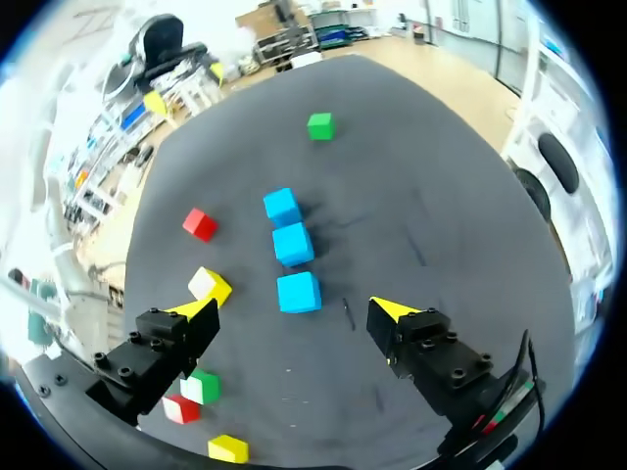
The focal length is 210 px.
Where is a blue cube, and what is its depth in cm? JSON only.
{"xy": [299, 289], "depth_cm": 16.5}
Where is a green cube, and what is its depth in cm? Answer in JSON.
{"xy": [320, 124], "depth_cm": 26.2}
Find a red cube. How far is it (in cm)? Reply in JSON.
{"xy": [199, 224], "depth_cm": 24.1}
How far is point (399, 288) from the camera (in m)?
0.167
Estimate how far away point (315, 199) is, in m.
0.239
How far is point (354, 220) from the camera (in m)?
0.212
